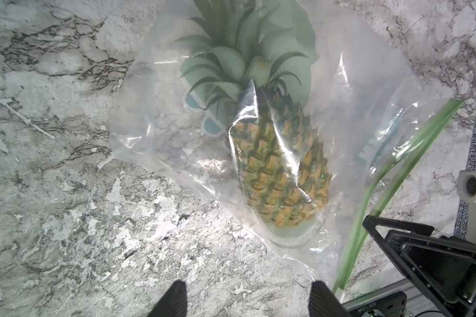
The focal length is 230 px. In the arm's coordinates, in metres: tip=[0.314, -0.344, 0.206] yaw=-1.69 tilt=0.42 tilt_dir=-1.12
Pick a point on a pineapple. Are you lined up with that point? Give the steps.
Pineapple: at (272, 184)
Going straight down, the gripper lands at: (185, 169)
Gap right in the image ≈ 0.073 m
Gap up in the image ≈ 0.000 m
Image right, in the arm's axes = (cos(yaw), sin(yaw)) = (cos(-1.69), sin(-1.69)) = (-0.119, -0.993)
Image up, in the arm's axes = (-sin(yaw), cos(yaw)) = (0.993, -0.119)
Move = gap right · image right + gap up · image up = 0.073 · (-0.119, -0.993) + 0.000 · (0.993, -0.119) = (-0.009, -0.072) m
Target = tip + move = (0.314, -0.344) + (-0.009, -0.072) = (0.305, -0.416) m
Length of the move = √((-0.009)² + (-0.072)²) = 0.073 m
Lined up (within 0.02 m)? 0.073 ≥ 0.02, so no
